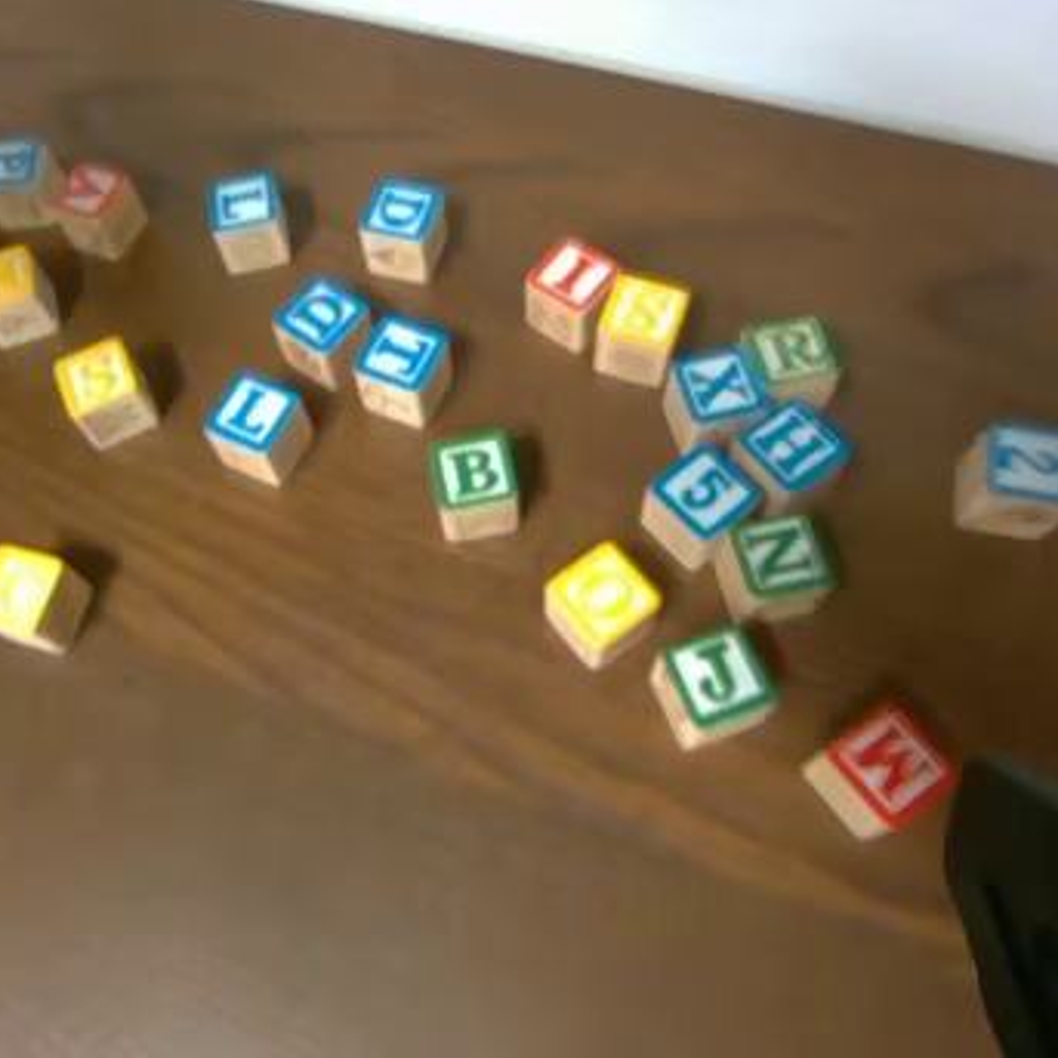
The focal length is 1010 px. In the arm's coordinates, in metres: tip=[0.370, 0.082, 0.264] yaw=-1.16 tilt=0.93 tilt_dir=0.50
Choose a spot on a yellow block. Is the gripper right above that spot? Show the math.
Yellow block: pixel (599, 590)
Where the gripper would land: (497, 989)
Gap right in the picture: about 0.040 m
Gap up in the picture: about 0.128 m
Picture right, in the arm's axes = (cos(yaw), sin(yaw)) = (cos(-1.16), sin(-1.16)) = (0.399, -0.917)
Picture up, in the arm's axes = (-sin(yaw), cos(yaw)) = (0.917, 0.399)
Move = gap right * picture right + gap up * picture up = 0.040 * (0.399, -0.917) + 0.128 * (0.917, 0.399) = (0.133, 0.014) m
Goal = tip + move = (0.370, 0.082) + (0.133, 0.014) = (0.503, 0.096) m
Length of the move = sqrt(0.133^2 + 0.014^2) = 0.134 m
Lined up (within 0.02 m)? 0.134 >= 0.02, so no
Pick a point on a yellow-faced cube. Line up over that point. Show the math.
Yellow-faced cube: pixel (32, 596)
Where the gripper would land: (497, 989)
Gap right in the picture: about -0.173 m
Gap up in the picture: about 0.132 m
Picture right, in the arm's axes = (cos(yaw), sin(yaw)) = (cos(-1.16), sin(-1.16)) = (0.399, -0.917)
Picture up, in the arm's axes = (-sin(yaw), cos(yaw)) = (0.917, 0.399)
Move = gap right * picture right + gap up * picture up = -0.173 * (0.399, -0.917) + 0.132 * (0.917, 0.399) = (0.052, 0.211) m
Goal = tip + move = (0.370, 0.082) + (0.052, 0.211) = (0.422, 0.293) m
Length of the move = sqrt(0.052^2 + 0.211^2) = 0.217 m
Lined up to begin with (within 0.02 m)? 0.217 >= 0.02, so no
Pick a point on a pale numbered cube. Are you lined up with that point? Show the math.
Pale numbered cube: pixel (1019, 473)
Where the gripper would land: (497, 989)
Gap right in the picture: about 0.192 m
Gap up in the picture: about 0.166 m
Picture right, in the arm's axes = (cos(yaw), sin(yaw)) = (cos(-1.16), sin(-1.16)) = (0.399, -0.917)
Picture up, in the arm's axes = (-sin(yaw), cos(yaw)) = (0.917, 0.399)
Move = gap right * picture right + gap up * picture up = 0.192 * (0.399, -0.917) + 0.166 * (0.917, 0.399) = (0.229, -0.110) m
Goal = tip + move = (0.370, 0.082) + (0.229, -0.110) = (0.599, -0.028) m
Length of the move = sqrt(0.229^2 + (-0.110)^2) = 0.254 m
Lined up (within 0.02 m)? 0.254 >= 0.02, so no
